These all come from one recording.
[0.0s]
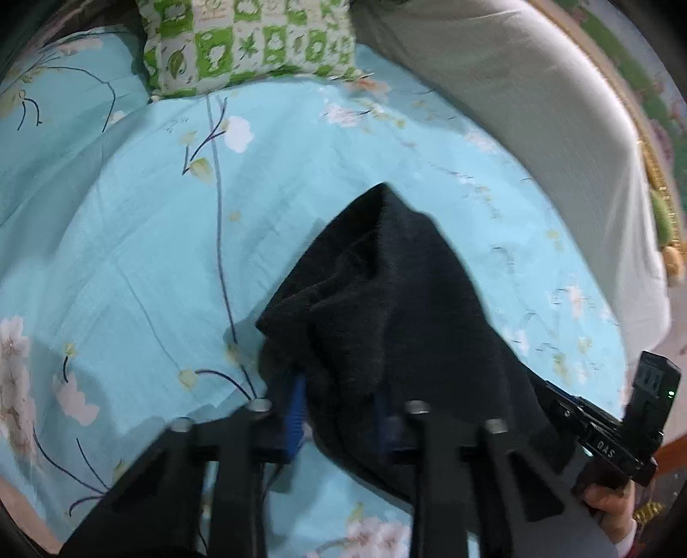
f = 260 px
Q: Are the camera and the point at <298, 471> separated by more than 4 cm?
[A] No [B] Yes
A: B
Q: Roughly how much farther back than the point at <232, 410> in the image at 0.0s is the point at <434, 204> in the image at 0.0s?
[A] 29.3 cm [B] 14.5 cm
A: B
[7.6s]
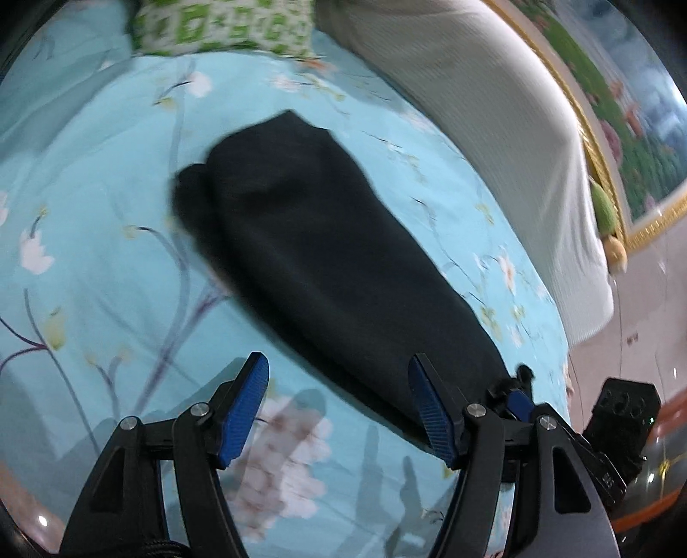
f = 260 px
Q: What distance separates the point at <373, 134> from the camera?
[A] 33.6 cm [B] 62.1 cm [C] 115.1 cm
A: A
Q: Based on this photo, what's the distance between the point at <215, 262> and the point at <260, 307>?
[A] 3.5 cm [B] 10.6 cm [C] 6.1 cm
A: A
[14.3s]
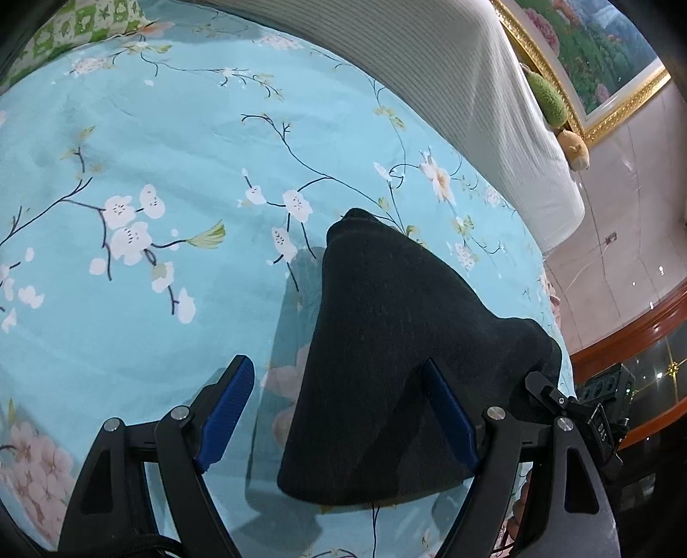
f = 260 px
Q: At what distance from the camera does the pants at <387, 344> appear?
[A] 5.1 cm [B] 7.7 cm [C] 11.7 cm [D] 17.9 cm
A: C
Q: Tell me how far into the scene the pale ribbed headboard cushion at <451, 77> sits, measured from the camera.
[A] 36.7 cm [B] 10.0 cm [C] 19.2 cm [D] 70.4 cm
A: A
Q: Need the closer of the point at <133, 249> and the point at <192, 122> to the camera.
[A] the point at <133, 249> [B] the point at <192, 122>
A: A
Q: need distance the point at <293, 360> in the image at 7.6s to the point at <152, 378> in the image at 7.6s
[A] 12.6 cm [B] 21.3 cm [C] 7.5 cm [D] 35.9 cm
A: C
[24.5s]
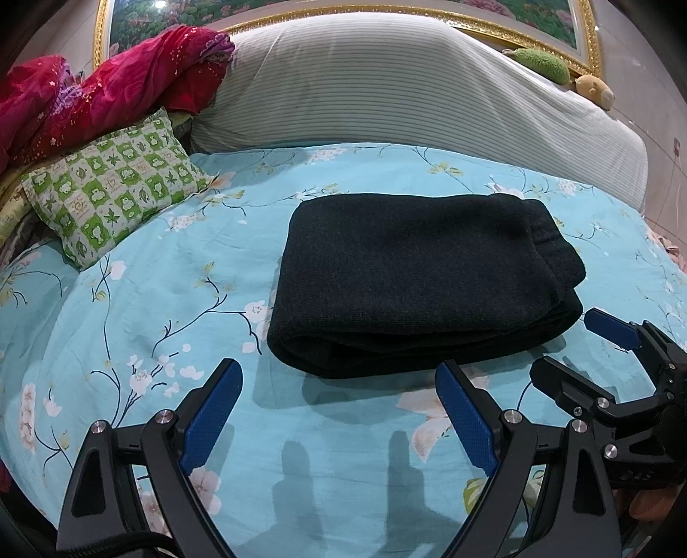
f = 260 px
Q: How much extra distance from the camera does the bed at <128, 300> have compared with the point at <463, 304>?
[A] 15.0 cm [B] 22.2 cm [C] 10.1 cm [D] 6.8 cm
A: D
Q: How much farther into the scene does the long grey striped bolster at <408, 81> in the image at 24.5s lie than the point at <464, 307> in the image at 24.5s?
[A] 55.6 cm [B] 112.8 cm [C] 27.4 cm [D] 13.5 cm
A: C
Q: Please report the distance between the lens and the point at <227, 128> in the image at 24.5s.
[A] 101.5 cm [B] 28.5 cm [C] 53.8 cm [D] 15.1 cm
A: C
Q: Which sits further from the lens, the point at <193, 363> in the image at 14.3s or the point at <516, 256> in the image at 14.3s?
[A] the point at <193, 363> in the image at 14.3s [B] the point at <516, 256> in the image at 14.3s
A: B
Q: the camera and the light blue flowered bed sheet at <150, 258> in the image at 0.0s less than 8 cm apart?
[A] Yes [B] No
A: B
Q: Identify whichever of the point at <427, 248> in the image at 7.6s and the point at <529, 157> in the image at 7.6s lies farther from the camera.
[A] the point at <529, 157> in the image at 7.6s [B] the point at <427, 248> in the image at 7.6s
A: A
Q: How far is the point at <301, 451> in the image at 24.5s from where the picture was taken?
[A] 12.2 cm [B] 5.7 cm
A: A
